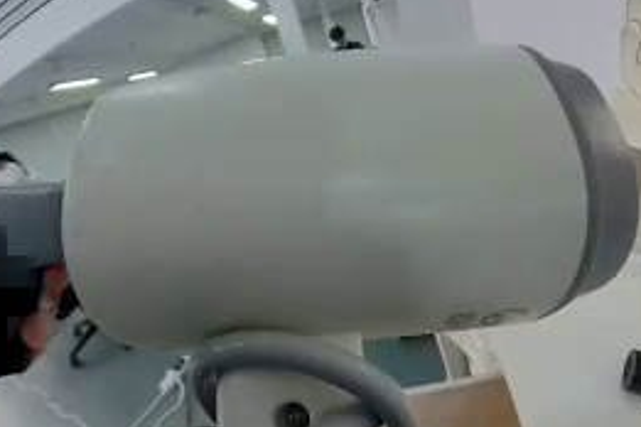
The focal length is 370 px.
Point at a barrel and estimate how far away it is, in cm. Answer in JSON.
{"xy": [332, 204], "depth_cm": 7.0}
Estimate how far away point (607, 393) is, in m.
0.223
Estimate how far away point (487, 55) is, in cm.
7.6
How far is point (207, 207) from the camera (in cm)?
7.1
